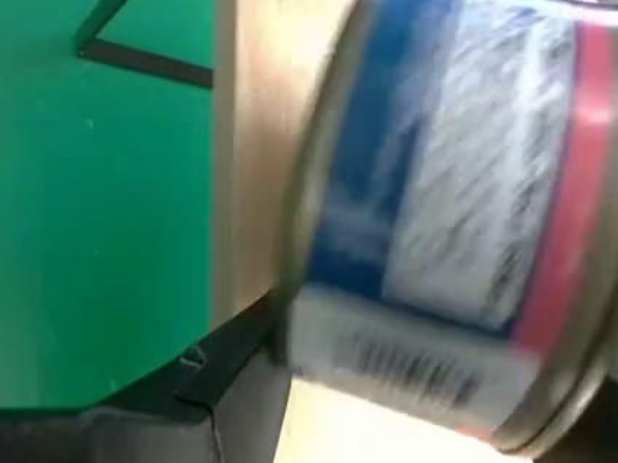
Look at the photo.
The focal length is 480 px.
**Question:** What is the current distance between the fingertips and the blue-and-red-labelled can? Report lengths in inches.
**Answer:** Approximately 2.1 inches.

